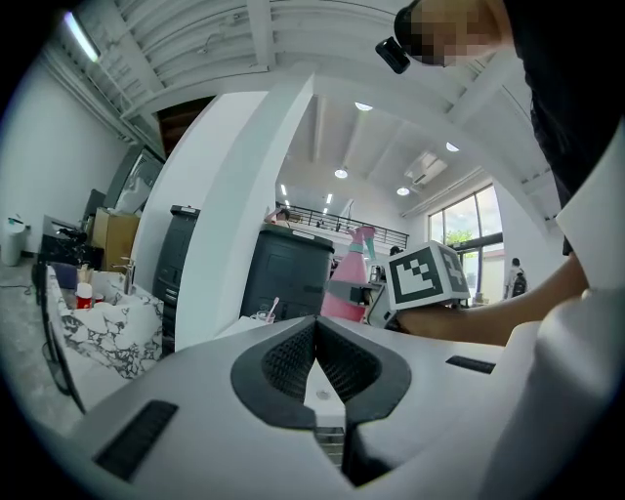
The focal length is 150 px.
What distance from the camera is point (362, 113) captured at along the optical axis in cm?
386.8

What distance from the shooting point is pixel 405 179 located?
5.851 m

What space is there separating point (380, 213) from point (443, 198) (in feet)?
10.009

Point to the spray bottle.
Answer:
[351, 267]

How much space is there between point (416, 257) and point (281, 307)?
812mm

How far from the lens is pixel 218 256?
526 millimetres

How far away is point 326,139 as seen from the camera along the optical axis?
17.863 feet

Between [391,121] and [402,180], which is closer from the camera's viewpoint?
[391,121]

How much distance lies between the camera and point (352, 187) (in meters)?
6.884

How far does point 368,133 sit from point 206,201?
245.71 inches

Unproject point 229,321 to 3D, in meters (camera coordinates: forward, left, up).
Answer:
(0.599, 0.395, -0.351)

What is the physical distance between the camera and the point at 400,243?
23.149 ft

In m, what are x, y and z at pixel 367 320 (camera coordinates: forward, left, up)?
(0.183, -0.073, -0.100)

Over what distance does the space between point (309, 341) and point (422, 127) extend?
640.0 centimetres

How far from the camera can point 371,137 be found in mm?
4659

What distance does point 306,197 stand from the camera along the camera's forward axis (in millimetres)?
7209

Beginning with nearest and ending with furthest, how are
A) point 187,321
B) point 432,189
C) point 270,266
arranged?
point 187,321 → point 270,266 → point 432,189

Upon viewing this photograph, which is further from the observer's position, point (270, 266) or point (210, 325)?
point (270, 266)
